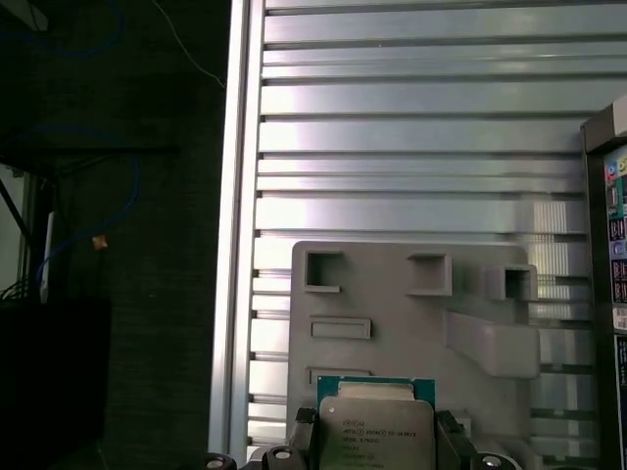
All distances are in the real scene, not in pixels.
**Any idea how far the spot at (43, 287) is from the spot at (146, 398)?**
roughly 488 mm

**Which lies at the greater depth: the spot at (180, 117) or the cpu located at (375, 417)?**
the spot at (180, 117)

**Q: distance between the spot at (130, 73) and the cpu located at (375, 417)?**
roughly 1524 mm

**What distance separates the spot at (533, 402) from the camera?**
roughly 354 mm

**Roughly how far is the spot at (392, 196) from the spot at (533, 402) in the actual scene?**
roughly 231 mm

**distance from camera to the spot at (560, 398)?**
roughly 351 mm

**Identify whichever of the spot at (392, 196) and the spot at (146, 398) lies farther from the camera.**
the spot at (146, 398)

